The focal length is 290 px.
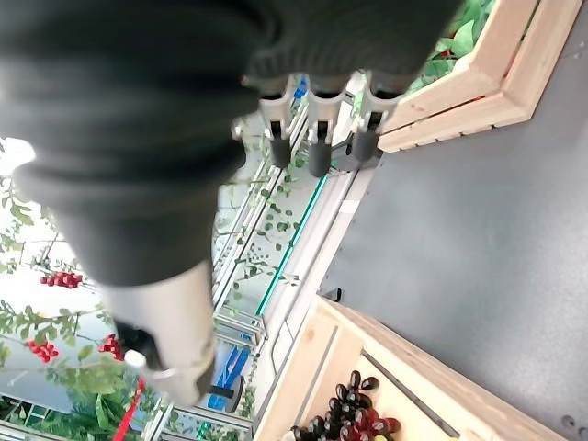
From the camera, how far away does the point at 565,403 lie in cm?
22.7

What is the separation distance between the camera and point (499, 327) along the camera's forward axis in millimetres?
307

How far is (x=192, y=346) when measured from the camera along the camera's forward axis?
9.2cm

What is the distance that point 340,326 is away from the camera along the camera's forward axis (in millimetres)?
472

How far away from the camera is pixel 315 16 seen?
2.62 inches

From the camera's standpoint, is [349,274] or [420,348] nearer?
[420,348]

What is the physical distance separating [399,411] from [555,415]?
173 mm

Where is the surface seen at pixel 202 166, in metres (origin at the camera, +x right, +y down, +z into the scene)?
(-0.018, -0.015, 0.066)

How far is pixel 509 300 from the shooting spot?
309 mm

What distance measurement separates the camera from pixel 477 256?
373 millimetres

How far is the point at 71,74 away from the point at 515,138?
496mm

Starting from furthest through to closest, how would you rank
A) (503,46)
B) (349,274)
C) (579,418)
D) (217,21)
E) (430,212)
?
(349,274), (430,212), (503,46), (579,418), (217,21)

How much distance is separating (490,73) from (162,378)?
0.470 meters

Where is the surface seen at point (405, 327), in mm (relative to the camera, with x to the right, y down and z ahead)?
(187, 140, 439)

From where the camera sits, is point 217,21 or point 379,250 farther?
point 379,250

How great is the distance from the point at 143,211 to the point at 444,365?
0.383 m

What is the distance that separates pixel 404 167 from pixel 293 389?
504 millimetres

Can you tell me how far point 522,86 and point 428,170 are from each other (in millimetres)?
204

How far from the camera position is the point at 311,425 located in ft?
1.446

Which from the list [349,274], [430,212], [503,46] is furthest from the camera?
[349,274]

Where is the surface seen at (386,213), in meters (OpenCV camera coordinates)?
(0.232, -0.046, 0.641)

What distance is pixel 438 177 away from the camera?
1.705ft

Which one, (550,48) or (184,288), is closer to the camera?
(184,288)
